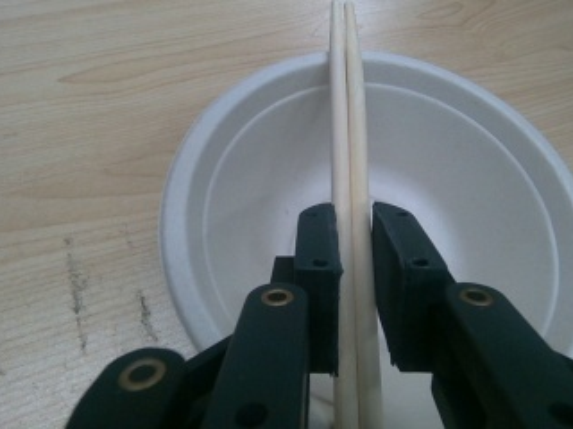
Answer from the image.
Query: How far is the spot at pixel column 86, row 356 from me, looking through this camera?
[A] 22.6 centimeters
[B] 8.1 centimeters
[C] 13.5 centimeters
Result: [C]
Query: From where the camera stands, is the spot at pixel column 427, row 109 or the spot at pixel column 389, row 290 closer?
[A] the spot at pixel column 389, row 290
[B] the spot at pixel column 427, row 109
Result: [A]
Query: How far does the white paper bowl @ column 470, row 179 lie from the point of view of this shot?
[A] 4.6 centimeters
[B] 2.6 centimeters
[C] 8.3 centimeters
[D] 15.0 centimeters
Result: [D]
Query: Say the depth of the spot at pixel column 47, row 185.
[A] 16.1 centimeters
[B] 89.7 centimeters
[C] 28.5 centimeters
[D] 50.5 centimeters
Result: [A]
